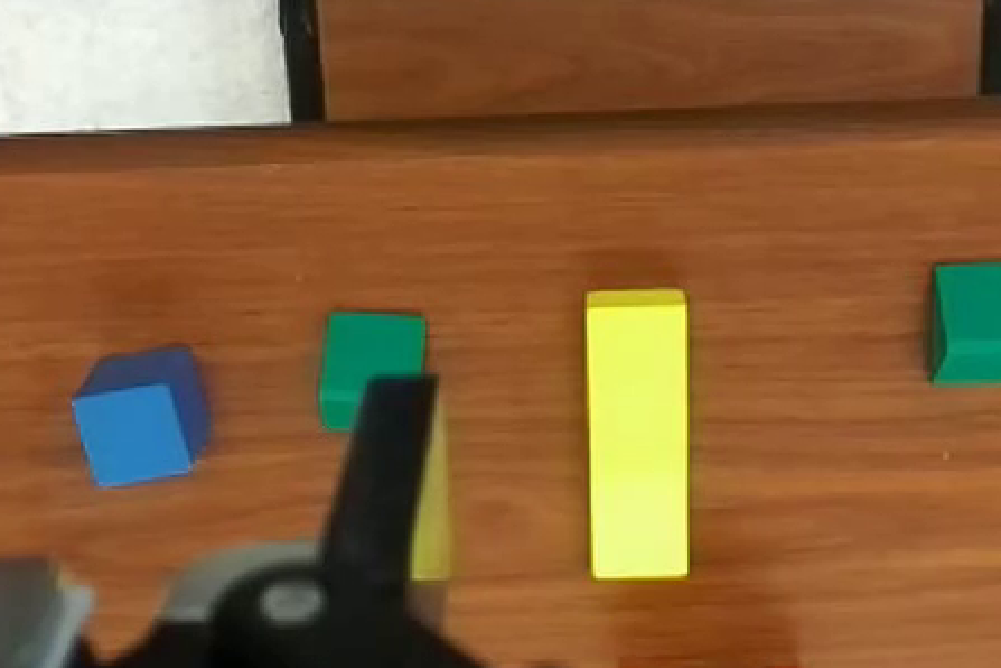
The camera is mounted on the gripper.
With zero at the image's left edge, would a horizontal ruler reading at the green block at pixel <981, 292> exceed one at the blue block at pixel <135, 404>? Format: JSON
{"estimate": "yes"}
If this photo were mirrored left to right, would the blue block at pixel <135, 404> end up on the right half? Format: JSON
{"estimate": "yes"}
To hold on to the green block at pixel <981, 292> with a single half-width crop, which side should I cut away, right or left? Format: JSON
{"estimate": "left"}
